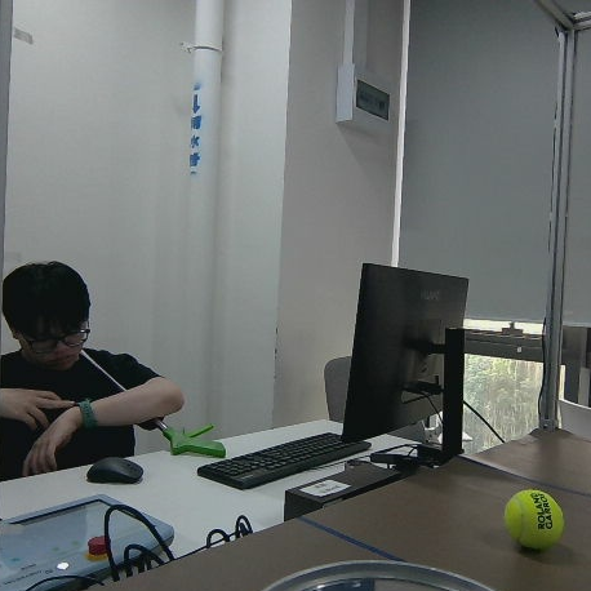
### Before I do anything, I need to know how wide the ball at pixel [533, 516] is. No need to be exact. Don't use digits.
sixty-six millimetres

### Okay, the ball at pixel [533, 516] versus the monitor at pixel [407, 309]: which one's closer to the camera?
the ball

